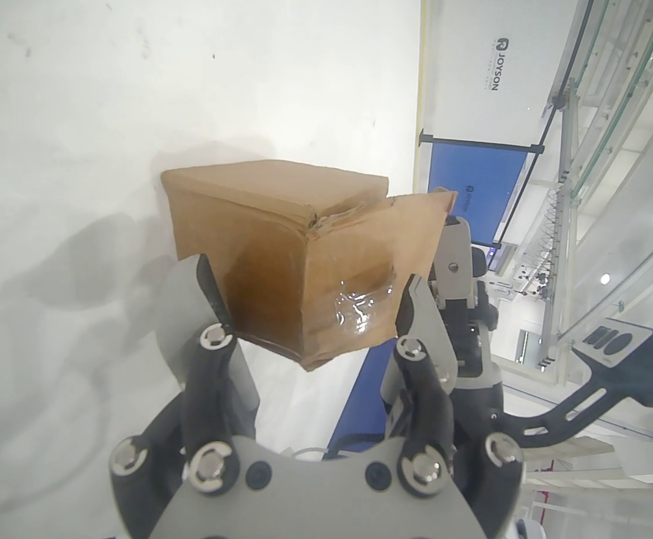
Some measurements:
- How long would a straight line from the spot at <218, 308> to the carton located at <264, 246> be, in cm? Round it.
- 3 cm.
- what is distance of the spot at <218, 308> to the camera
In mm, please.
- 99 mm.
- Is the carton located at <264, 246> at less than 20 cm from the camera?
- Yes.
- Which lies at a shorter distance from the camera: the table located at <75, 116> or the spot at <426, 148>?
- The table located at <75, 116>.
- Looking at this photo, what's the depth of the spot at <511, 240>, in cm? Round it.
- 565 cm.
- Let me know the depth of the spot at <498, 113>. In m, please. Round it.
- 2.66 m.
